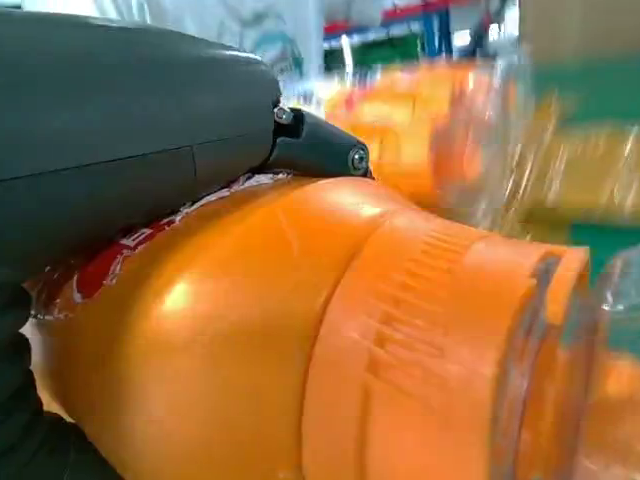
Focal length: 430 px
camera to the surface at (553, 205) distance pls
around 25.0 centimeters
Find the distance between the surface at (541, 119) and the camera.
around 37.3 centimeters
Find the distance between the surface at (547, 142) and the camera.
around 32.6 centimeters
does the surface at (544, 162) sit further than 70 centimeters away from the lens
no
